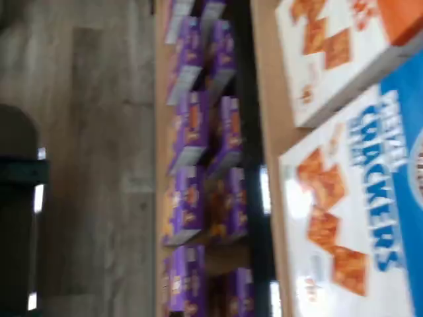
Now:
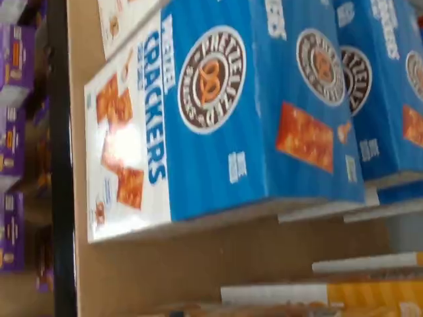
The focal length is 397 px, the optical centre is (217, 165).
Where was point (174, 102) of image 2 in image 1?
[408, 183]
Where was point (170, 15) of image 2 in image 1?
[393, 91]
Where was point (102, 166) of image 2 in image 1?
[308, 240]
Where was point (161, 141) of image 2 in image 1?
[389, 225]
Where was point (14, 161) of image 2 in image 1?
[196, 216]
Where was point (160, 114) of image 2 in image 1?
[384, 195]
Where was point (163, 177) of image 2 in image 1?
[398, 266]
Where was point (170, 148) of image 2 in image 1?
[406, 234]
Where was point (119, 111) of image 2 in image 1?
[327, 186]
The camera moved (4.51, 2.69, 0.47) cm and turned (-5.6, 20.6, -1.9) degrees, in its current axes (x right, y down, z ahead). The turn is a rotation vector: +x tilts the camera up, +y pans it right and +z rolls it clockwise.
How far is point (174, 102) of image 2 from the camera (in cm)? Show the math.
Match in image 1: (408, 183)
Lens distortion: small
Without the rotation = (408, 183) rotated by (5.6, -20.6, 1.9) degrees = (252, 147)
Parallax in x = 252 - 174 = 78 px
Pixels from centre = 252 - 217 = 35 px
Depth = (focal length · move right - pixels from centre · move ahead) / parallax = (397 · 4.51 - 35 · 0.47) / 78 = (1790.47 - 16.45) / 78 = 1774.02 / 78 = 22.7 cm
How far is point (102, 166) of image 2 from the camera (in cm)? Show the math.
Match in image 1: (308, 240)
Lens distortion: small
Without the rotation = (308, 240) rotated by (5.6, -20.6, 1.9) degrees = (161, 200)
Parallax in x = 161 - 102 = 59 px
Pixels from centre = 161 - 217 = -56 px
Depth = (focal length · move right - pixels from centre · move ahead) / parallax = (397 · 4.51 - (-56) · 0.47) / 59 = (1790.47 - (-26.32)) / 59 = 1816.79 / 59 = 30.8 cm
